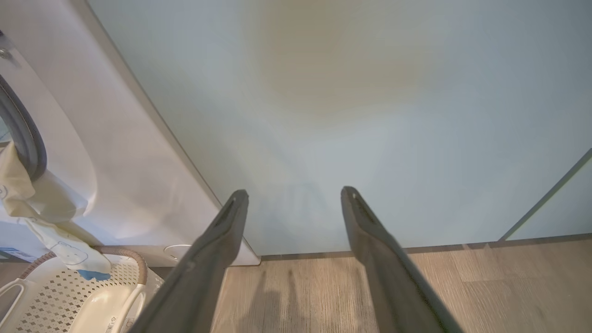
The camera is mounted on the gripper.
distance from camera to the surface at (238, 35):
141 millimetres
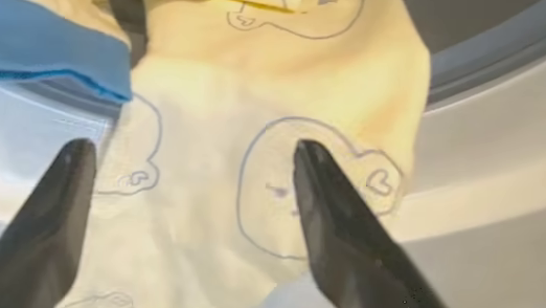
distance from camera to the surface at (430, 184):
274 millimetres
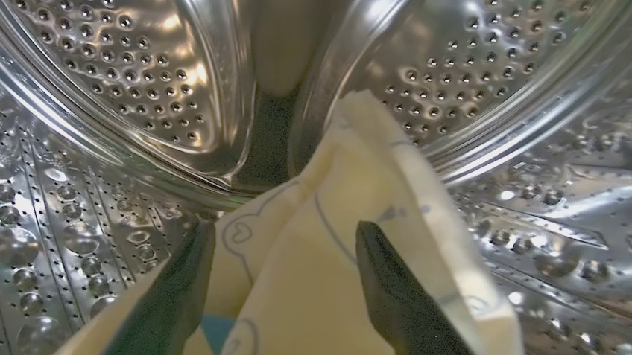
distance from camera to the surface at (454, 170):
302 millimetres
